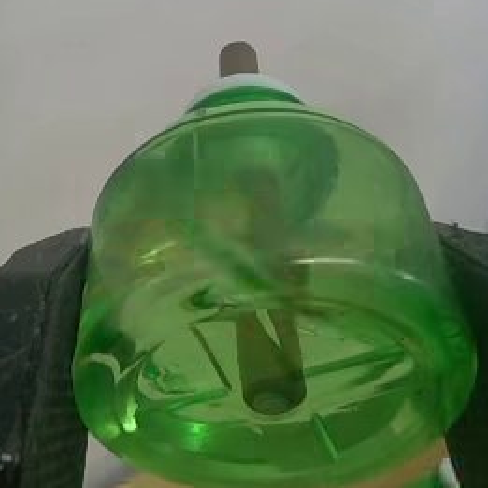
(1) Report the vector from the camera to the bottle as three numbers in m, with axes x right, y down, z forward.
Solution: (0.009, 0.017, 0.077)
